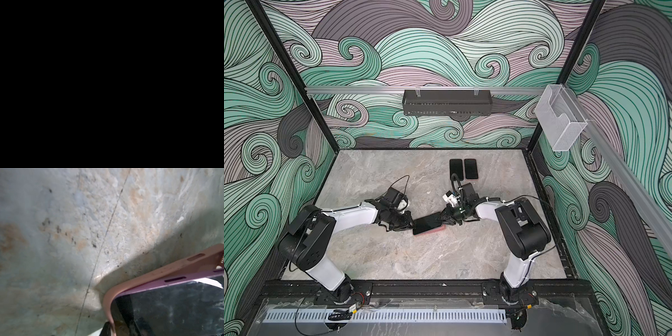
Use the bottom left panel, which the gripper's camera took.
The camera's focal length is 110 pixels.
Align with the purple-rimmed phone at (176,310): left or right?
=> Right.
